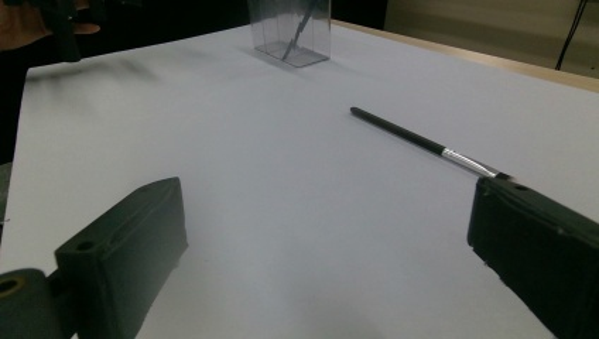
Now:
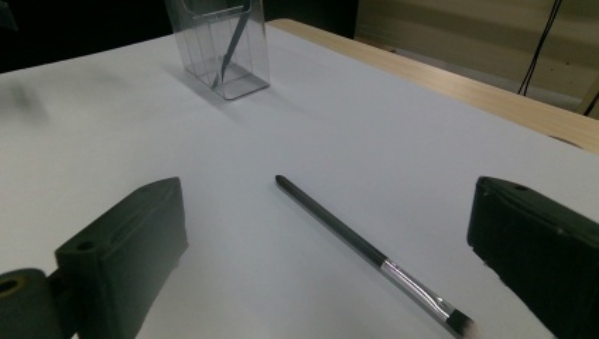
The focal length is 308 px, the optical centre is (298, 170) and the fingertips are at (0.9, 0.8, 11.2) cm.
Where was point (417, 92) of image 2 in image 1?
[459, 62]
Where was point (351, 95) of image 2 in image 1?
[401, 64]
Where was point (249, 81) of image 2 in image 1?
[312, 55]
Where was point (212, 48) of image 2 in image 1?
[279, 34]
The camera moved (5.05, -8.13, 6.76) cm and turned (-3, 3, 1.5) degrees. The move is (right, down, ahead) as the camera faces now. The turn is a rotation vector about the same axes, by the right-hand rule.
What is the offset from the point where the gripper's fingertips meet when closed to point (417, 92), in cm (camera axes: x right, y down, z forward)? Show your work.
Match in image 1: (459, 62)
Lens distortion: small
Without the rotation = (459, 62) rotated by (3, -3, -1.5) degrees = (439, 43)
Parallax in y = 43 - 92 = -49 px
Pixels from centre = 43 - 170 = -127 px
Depth = (focal length * move down - pixels from centre * move ahead) / parallax = (308 * (-8.13) - (-127) * 6.76) / (-49) = (-2504.04 - (-858.52)) / (-49) = -1645.52 / (-49) = 33.6 cm
Right of the camera ≈ 13.1 cm
Down from the camera ≈ -8.5 cm
From the fingertips = (right, down, depth) - fingertips = (13.1, -8.5, 33.6) - (0.9, 0.8, 11.2) = (12.2, -9.3, 22.4) cm
Between the fingers? no
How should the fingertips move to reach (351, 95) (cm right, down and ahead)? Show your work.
Match in image 1: (401, 64)
Lens distortion: small
Without the rotation = (401, 64) rotated by (3, -3, -1.5) degrees = (382, 45)
Parallax in y = 45 - 95 = -50 px
Pixels from centre = 45 - 170 = -125 px
Depth = (focal length * move down - pixels from centre * move ahead) / parallax = (308 * (-8.13) - (-125) * 6.76) / (-50) = (-2504.04 - (-845)) / (-50) = -1659.04 / (-50) = 33.2 cm
Right of the camera = (x - centre x) * depth / focal length = (351 - 298) * 33.2 / 308 = 5.7 cm
Down from the camera = (y - centre y) * depth / focal length = (95 - 170) * 33.2 / 308 = -8.1 cm
From the fingertips = (right, down, depth) - fingertips = (5.7, -8.1, 33.2) - (0.9, 0.8, 11.2) = (4.8, -8.9, 22.0) cm
Between the fingers? no
